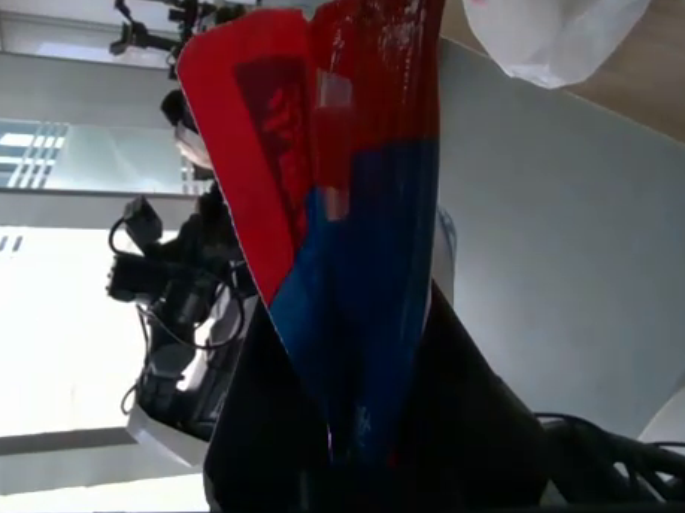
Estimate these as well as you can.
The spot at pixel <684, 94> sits 42.6 cm from the camera.
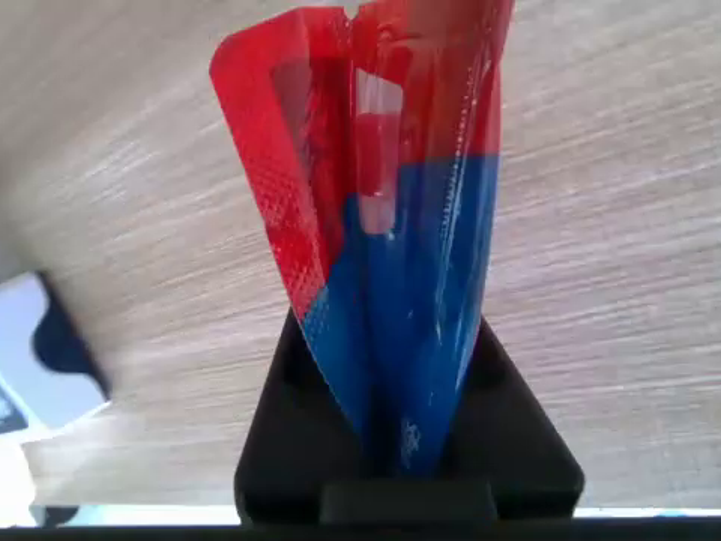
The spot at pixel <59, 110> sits 27.2 cm from the camera.
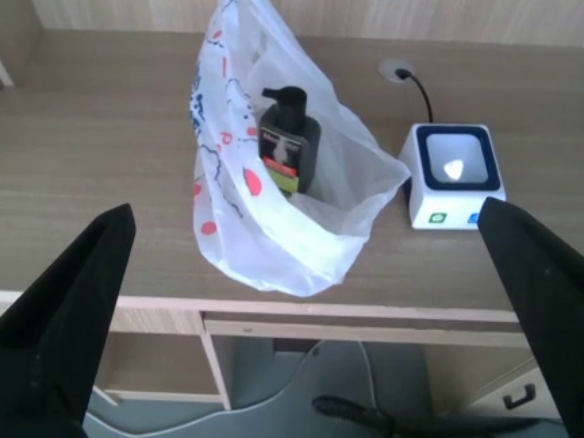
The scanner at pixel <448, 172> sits 50.2 cm from the camera.
